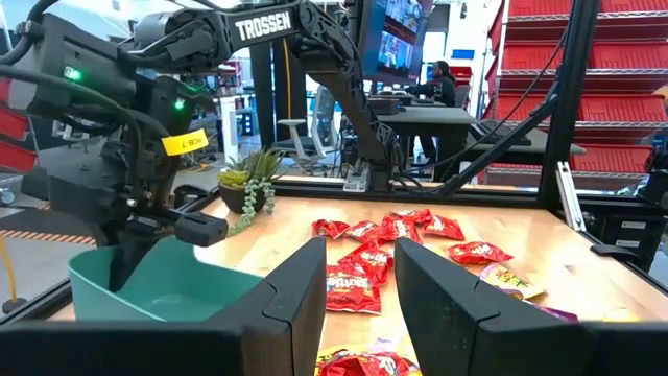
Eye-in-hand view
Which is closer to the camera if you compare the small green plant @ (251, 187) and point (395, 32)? The small green plant @ (251, 187)
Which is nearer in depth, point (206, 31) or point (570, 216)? Point (206, 31)
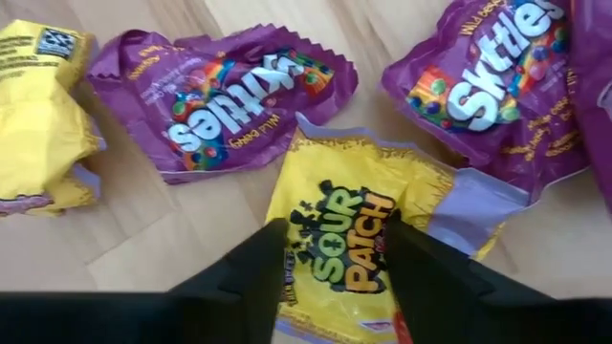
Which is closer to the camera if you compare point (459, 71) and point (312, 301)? Point (459, 71)
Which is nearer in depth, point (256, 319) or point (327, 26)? Point (256, 319)
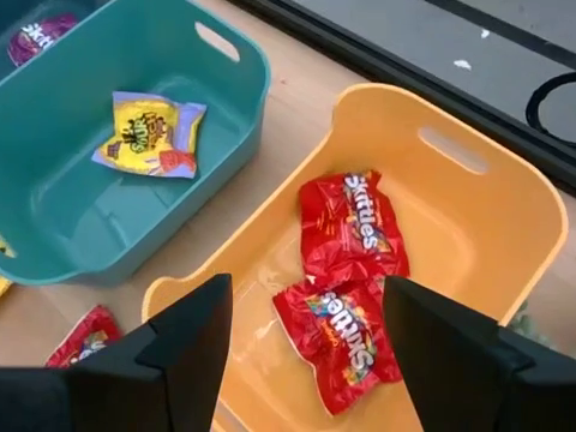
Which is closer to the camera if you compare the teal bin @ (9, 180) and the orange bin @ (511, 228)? The orange bin
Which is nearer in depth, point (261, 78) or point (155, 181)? Point (261, 78)
